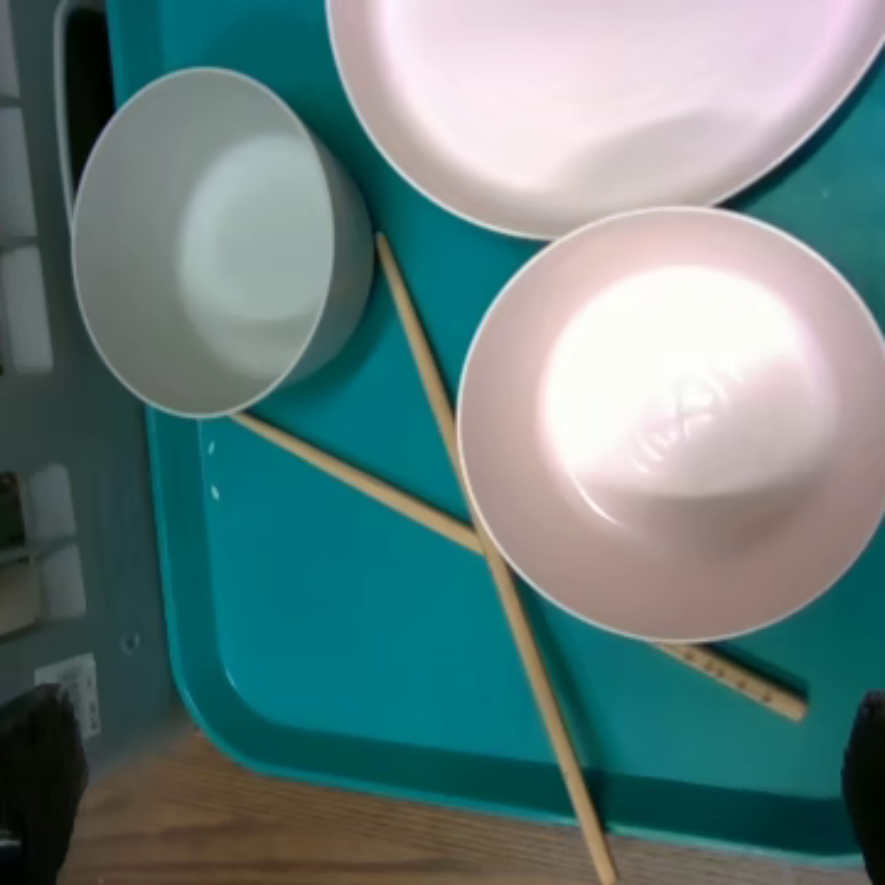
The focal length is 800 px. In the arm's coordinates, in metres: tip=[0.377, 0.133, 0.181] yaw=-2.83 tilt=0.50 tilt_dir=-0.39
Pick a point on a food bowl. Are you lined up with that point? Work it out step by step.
Food bowl: pixel (682, 414)
Going straight down, the gripper lands at: (677, 491)
Error right in the picture ~ 0.001 m
Error up in the picture ~ 0.026 m
Picture right, in the arm's axes = (cos(yaw), sin(yaw)) = (cos(-2.83), sin(-2.83)) = (-0.952, -0.307)
Picture up, in the arm's axes = (-sin(yaw), cos(yaw)) = (0.307, -0.952)
Move = error right * picture right + error up * picture up = 0.001 * (-0.952, -0.307) + 0.026 * (0.307, -0.952) = (0.007, -0.025) m
New position = tip + move = (0.377, 0.133) + (0.007, -0.025) = (0.384, 0.108) m
Length of the move = sqrt(0.007**2 + (-0.025)**2) = 0.026 m
Lined up (within 0.02 m)? 0.026 >= 0.02, so no
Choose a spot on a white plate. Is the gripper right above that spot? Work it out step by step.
White plate: pixel (561, 111)
Going straight down, the gripper lands at: (677, 491)
Error right in the picture ~ -0.042 m
Error up in the picture ~ 0.125 m
Picture right, in the arm's axes = (cos(yaw), sin(yaw)) = (cos(-2.83), sin(-2.83)) = (-0.952, -0.307)
Picture up, in the arm's axes = (-sin(yaw), cos(yaw)) = (0.307, -0.952)
Move = error right * picture right + error up * picture up = -0.042 * (-0.952, -0.307) + 0.125 * (0.307, -0.952) = (0.078, -0.106) m
New position = tip + move = (0.377, 0.133) + (0.078, -0.106) = (0.455, 0.027) m
Length of the move = sqrt(0.078**2 + (-0.106)**2) = 0.132 m
Lined up (within 0.02 m)? 0.132 >= 0.02, so no
